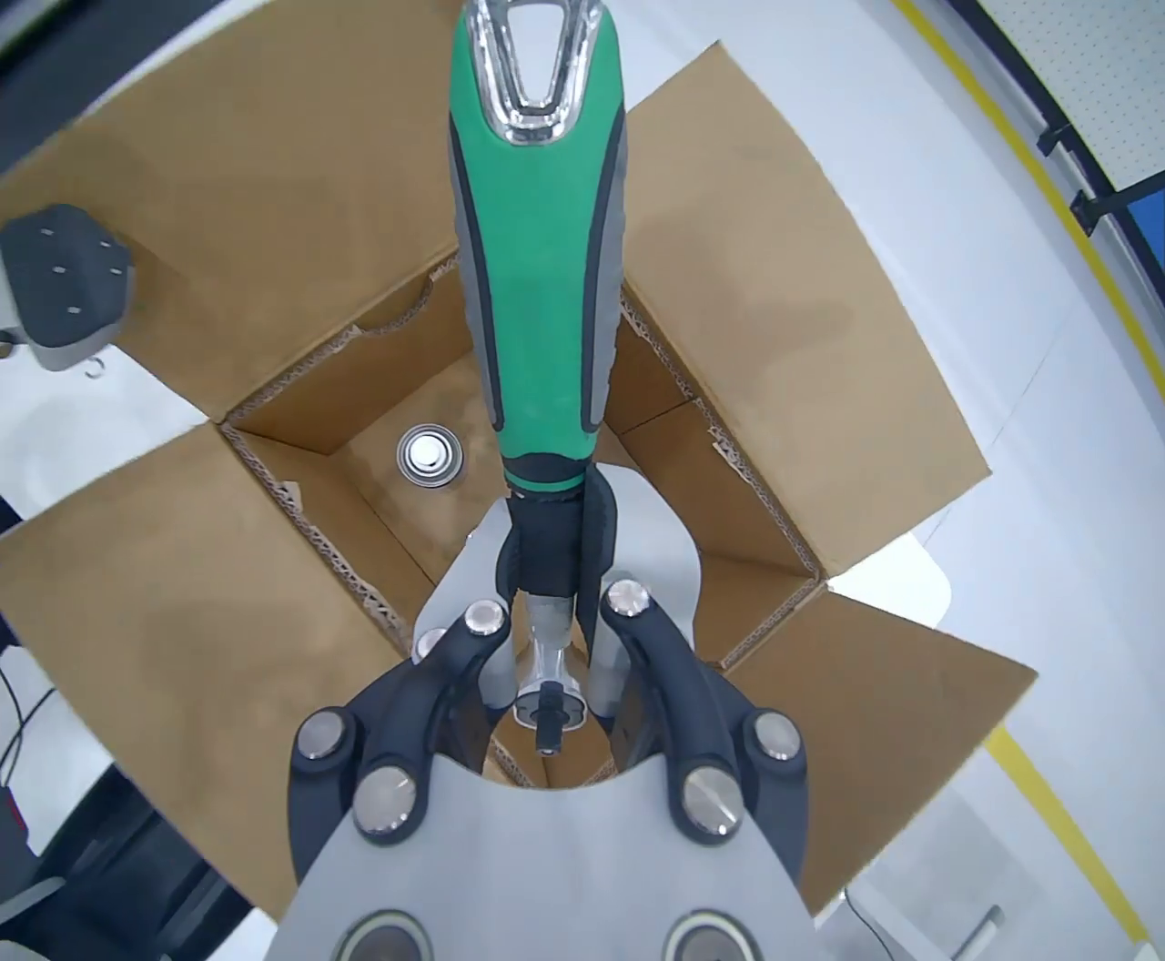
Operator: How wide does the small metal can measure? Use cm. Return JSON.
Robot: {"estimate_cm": 4.4}
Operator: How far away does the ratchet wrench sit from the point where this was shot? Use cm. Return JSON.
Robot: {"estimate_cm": 7.2}
